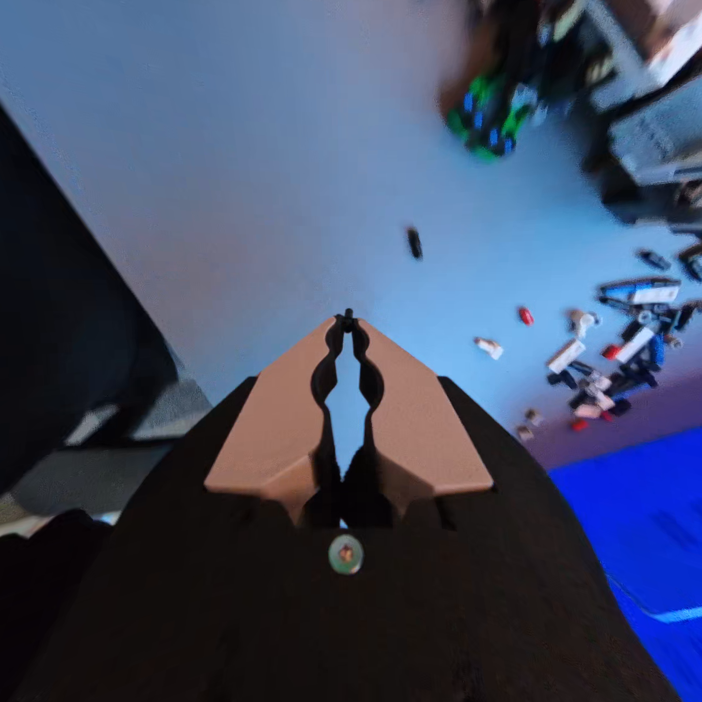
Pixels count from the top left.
the spot at (x=489, y=106) distance from lens	14 cm.
the spot at (x=350, y=455) distance from lens	24 cm.
the spot at (x=558, y=633) distance from lens	4 cm.
the spot at (x=533, y=563) distance from lens	5 cm.
the spot at (x=426, y=18) distance from lens	13 cm.
the spot at (x=74, y=183) distance from lens	16 cm.
the spot at (x=157, y=57) camera depth	14 cm.
